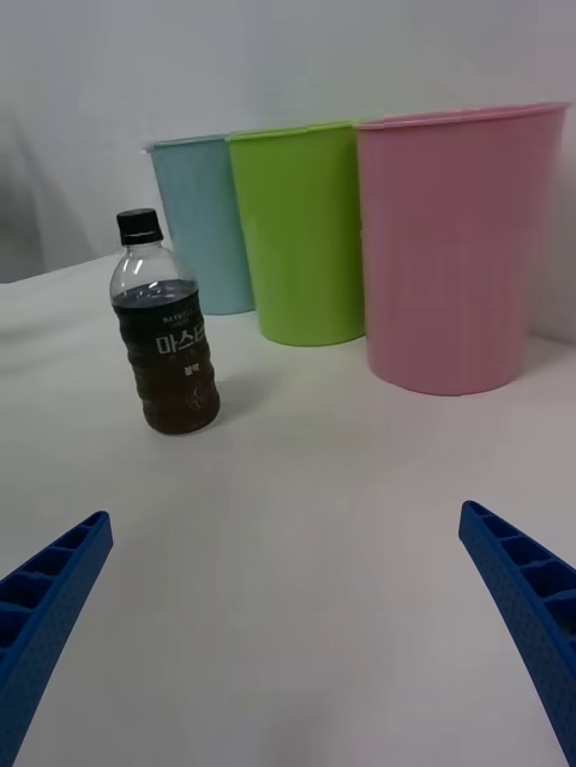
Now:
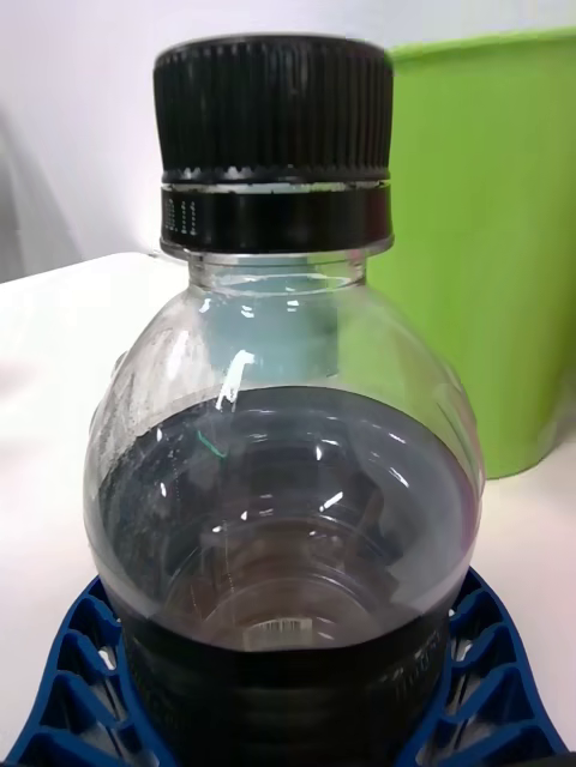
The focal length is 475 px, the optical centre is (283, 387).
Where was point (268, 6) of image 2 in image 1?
[217, 84]
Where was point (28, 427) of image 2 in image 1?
[76, 342]
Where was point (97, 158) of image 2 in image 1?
[108, 179]
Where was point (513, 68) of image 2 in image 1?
[288, 145]
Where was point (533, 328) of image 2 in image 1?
[328, 258]
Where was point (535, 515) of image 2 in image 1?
[343, 356]
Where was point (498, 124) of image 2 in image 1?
[288, 166]
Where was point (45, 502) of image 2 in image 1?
[92, 368]
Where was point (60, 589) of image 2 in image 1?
[104, 393]
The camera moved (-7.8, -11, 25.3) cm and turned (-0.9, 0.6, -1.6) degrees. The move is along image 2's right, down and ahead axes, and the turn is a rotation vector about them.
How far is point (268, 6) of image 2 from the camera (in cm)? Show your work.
Same point in image 1: (217, 84)
Lens distortion: too large to triangulate
Depth ≈ 43.1 cm
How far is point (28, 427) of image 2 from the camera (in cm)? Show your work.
Same point in image 1: (76, 342)
Lens distortion: small
Without the rotation = (76, 342) rotated by (0.9, -0.6, 1.6) degrees = (71, 328)
Shift in y = 328 − 427 = -99 px
Pixels from centre = 328 − 387 = -59 px
Depth = (focal length × move down − pixels from centre × move ahead) ÷ shift = (475 × (-11) − (-59) × 25.3) ÷ (-99) = (-5225 − (-1492.7)) ÷ (-99) = -3732.3 ÷ (-99) = 37.7 cm
